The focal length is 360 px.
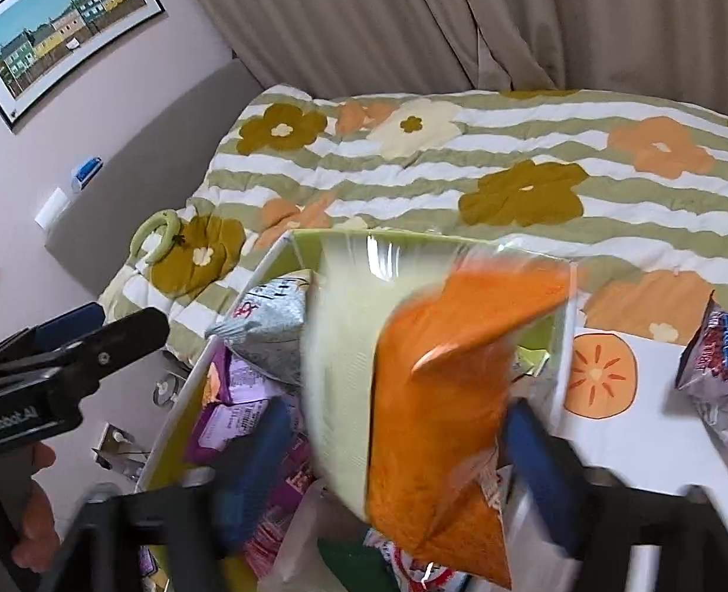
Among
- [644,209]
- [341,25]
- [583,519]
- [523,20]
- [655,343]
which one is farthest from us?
[341,25]

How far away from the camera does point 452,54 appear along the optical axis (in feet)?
3.387

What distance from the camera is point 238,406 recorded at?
0.758ft

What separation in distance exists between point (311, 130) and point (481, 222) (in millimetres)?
719

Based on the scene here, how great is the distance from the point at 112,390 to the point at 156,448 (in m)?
1.155

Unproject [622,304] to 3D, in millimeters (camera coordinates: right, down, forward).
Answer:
(405, 9, 466)

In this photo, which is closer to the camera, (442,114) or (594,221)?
(594,221)

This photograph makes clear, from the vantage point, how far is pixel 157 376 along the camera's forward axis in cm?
120.9

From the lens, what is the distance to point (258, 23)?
1.138 metres

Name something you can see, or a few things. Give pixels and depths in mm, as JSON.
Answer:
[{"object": "orange bag", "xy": [429, 415], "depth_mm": 101}]

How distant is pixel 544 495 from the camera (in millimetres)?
76

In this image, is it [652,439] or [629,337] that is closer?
[652,439]

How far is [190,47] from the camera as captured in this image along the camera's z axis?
1116 millimetres

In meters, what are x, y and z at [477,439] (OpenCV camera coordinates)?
(0.036, 0.045, 0.105)

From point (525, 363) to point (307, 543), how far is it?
22.9cm

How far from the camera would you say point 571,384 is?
0.890 ft

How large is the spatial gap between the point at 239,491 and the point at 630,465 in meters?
0.289

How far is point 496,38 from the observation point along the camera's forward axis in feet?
2.881
